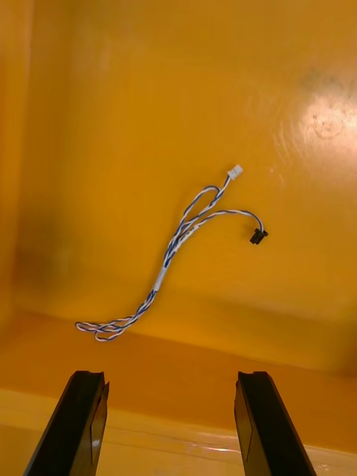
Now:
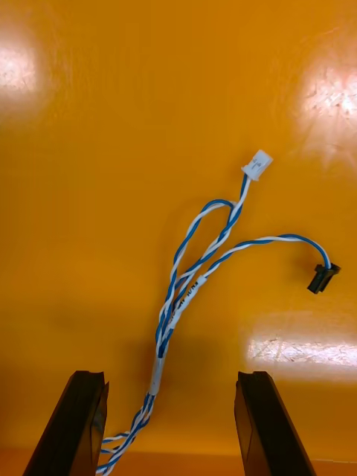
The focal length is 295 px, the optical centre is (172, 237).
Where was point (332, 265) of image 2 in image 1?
[264, 230]
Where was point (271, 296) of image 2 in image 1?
[231, 243]
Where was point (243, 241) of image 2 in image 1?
[221, 209]
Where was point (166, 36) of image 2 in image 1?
[203, 101]
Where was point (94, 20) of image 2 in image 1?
[170, 87]
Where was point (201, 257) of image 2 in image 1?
[198, 214]
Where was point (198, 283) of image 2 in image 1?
[194, 228]
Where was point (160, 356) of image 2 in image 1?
[165, 266]
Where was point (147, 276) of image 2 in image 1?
[167, 220]
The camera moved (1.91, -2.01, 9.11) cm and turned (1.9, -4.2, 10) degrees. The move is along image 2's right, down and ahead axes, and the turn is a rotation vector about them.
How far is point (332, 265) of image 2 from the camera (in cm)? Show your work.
Match in image 1: (264, 230)
Lens distortion: small
Corrected for the turn = (264, 230) rotated by (-1.9, 4.2, -10) degrees = (286, 222)
Parallax in x = 286 − 332 = -46 px
Pixels from centre = 286 − 172 = 114 px
Depth = (focal length × move right − pixels from centre × move ahead) ÷ parallax = (295 × 1.91 − 114 × 9.11) ÷ (-46) = (563.45 − 1038.54) ÷ (-46) = -475.09 ÷ (-46) = 10.3 cm
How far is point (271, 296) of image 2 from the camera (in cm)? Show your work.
Match in image 1: (231, 243)
Lens distortion: small
Corrected for the turn = (231, 243) rotated by (-1.9, 4.2, -10) degrees = (255, 241)
Parallax in y = 241 − 296 = -55 px
Pixels from centre = 241 − 237 = 4 px
Depth = (focal length × move down − pixels from centre × move ahead) ÷ parallax = (295 × (-2.01) − 4 × 9.11) ÷ (-55) = (-592.95 − 36.44) ÷ (-55) = -629.39 ÷ (-55) = 11.4 cm
